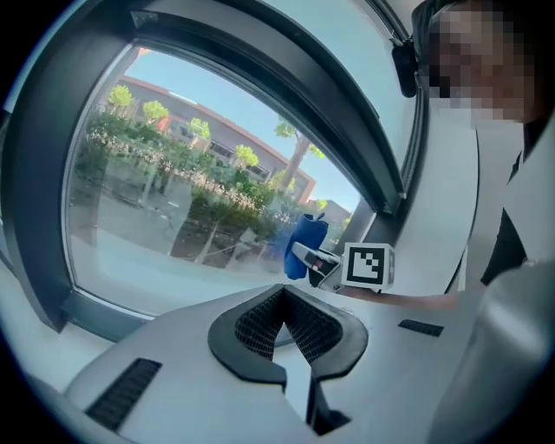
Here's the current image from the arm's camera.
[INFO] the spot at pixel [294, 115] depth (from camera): 21.6 centimeters
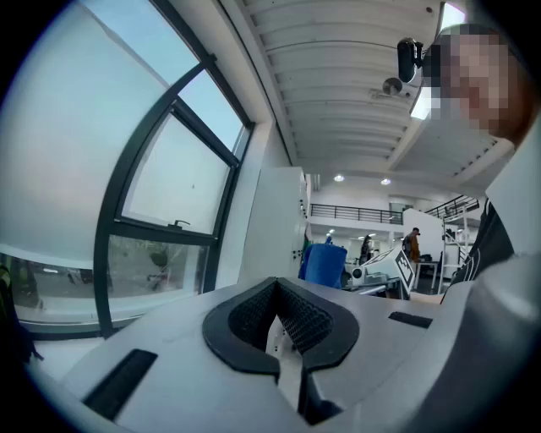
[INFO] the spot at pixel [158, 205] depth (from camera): 69.1 centimeters
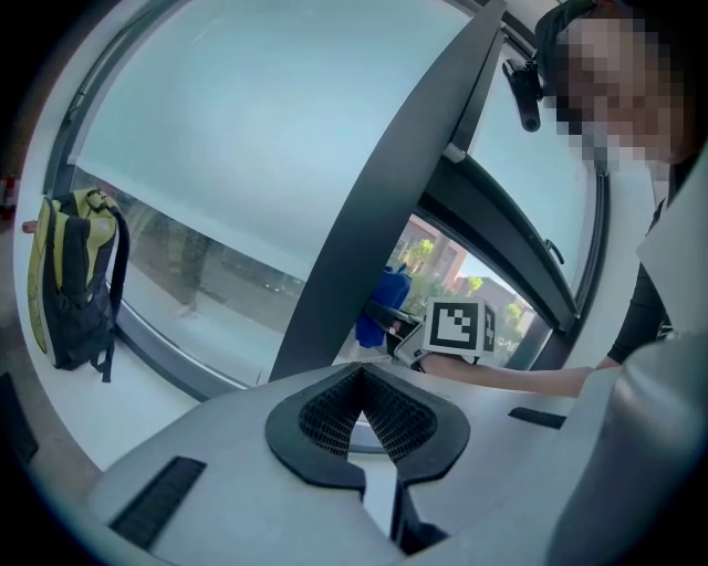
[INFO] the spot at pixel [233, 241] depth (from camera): 27.9 centimeters
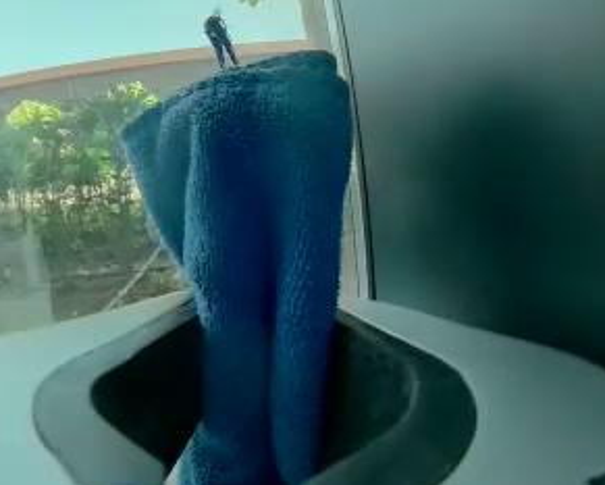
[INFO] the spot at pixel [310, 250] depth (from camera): 8.1 centimeters
